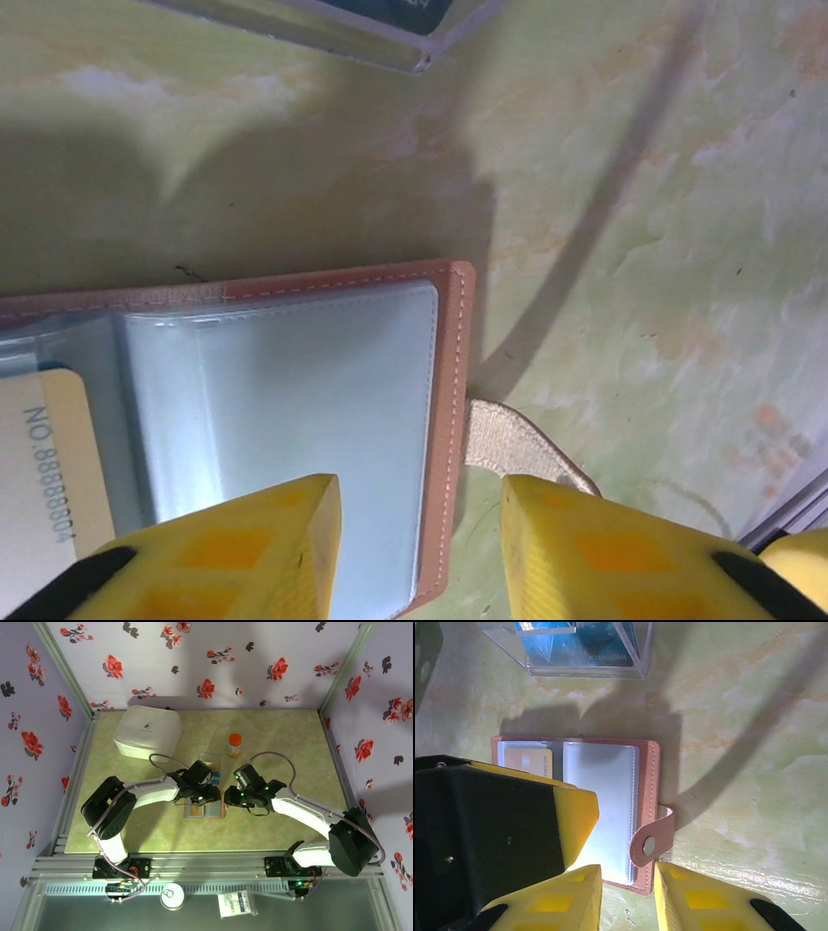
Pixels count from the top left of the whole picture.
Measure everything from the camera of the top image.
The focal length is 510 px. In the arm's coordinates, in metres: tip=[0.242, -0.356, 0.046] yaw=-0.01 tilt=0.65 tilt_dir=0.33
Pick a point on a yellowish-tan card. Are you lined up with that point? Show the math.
Yellowish-tan card: at (52, 491)
Going straight down, the gripper lands at: (366, 422)
Offset right in the image ≈ -0.057 m
Offset up in the image ≈ 0.005 m, after correcting for the viewing angle (in raw pixels, the point is below the landing spot)
Image right, in the arm's axes = (cos(yaw), sin(yaw)) = (cos(-0.01), sin(-0.01)) = (1.000, -0.010)
Image up, in the arm's axes = (-sin(yaw), cos(yaw)) = (0.010, 1.000)
Move = offset right × image right + offset up × image up = -0.057 × (1.000, -0.010) + 0.005 × (0.010, 1.000) = (-0.057, 0.006) m
Target = tip + move = (0.242, -0.356) + (-0.057, 0.006) = (0.185, -0.350) m
Distance to move = √((-0.057)² + 0.006²) = 0.057 m
Lined up (within 0.02 m)? 0.057 ≥ 0.02, so no
